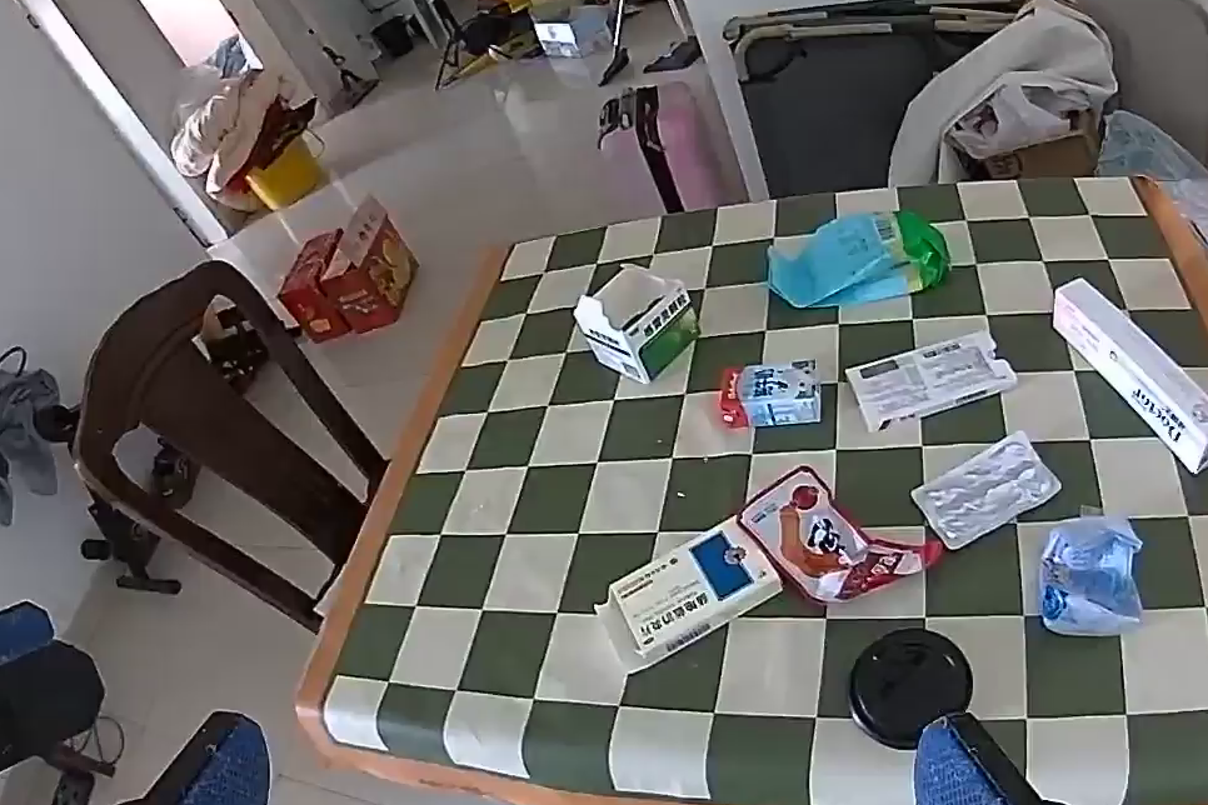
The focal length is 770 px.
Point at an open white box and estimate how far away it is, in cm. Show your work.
Position in the image: (634, 320)
Opposite edges: (605, 281), (674, 362)
Span in the image = sqrt((674 - 605)^2 + (362 - 281)^2) = 106 px
Actual span: about 10.7 cm
Depth = focal length * actual span / span in the image = 770 * 10.7 / 106 = 77.7 cm
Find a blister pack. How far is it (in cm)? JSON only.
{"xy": [987, 490], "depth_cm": 55.2}
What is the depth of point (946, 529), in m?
0.549
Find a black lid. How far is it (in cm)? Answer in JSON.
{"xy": [912, 673], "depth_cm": 48.6}
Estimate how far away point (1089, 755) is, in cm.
41.0
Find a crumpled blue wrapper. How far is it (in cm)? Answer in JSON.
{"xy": [1088, 574], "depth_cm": 45.6}
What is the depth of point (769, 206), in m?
0.873
